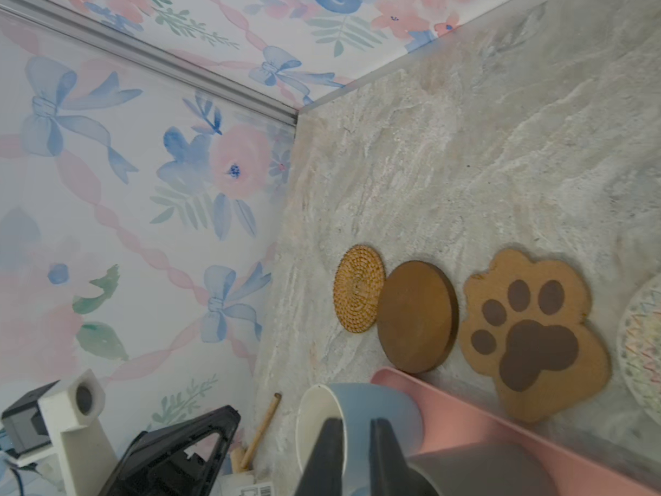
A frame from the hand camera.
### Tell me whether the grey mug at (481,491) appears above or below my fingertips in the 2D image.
below

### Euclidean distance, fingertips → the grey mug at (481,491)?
17.7 centimetres

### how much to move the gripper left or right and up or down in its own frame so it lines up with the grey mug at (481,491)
7.9 centimetres right, 14.3 centimetres down

